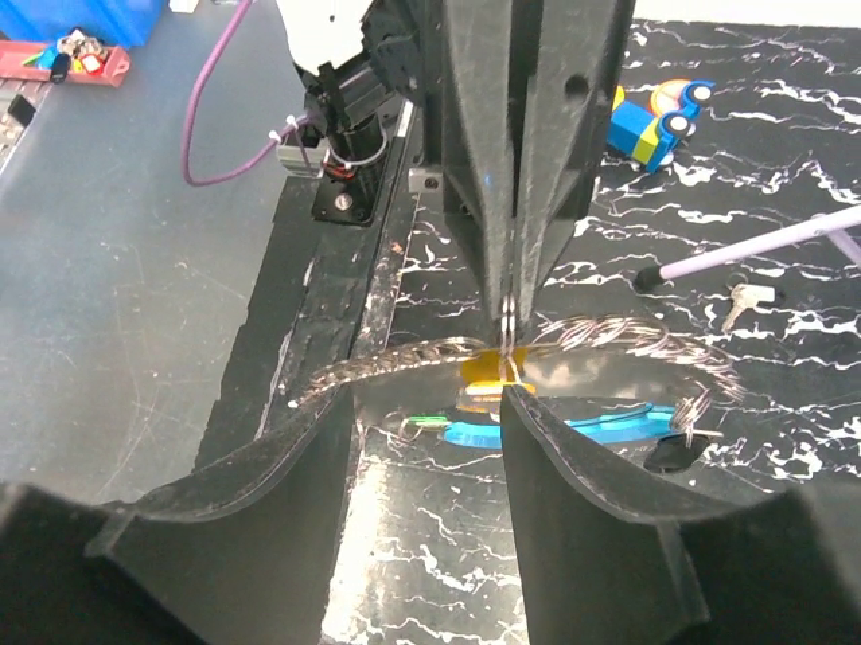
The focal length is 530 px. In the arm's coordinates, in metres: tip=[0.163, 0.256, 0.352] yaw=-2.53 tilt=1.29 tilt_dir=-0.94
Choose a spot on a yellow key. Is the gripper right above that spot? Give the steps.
Yellow key: pixel (487, 375)
Where the gripper would land: (456, 509)
Error right in the picture: about 0.019 m
Error up in the picture: about 0.013 m
Picture right, in the arm's axes = (cos(yaw), sin(yaw)) = (cos(-2.53), sin(-2.53)) = (-0.819, -0.574)
Picture up, in the arm's axes = (-sin(yaw), cos(yaw)) = (0.574, -0.819)
Move = error right * picture right + error up * picture up = 0.019 * (-0.819, -0.574) + 0.013 * (0.574, -0.819) = (-0.008, -0.022) m
New position = tip + move = (0.163, 0.256) + (-0.008, -0.022) = (0.155, 0.234) m
Length of the move = sqrt((-0.008)^2 + (-0.022)^2) = 0.023 m
Lined up (within 0.02 m)? 0.023 >= 0.02, so no
